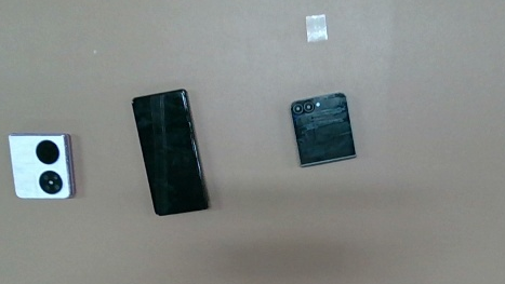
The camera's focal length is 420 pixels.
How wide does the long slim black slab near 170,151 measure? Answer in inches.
roughly 2.8 inches
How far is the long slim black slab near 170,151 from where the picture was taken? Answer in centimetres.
roughly 53.8 centimetres
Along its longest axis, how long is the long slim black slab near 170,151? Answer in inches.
roughly 6.1 inches
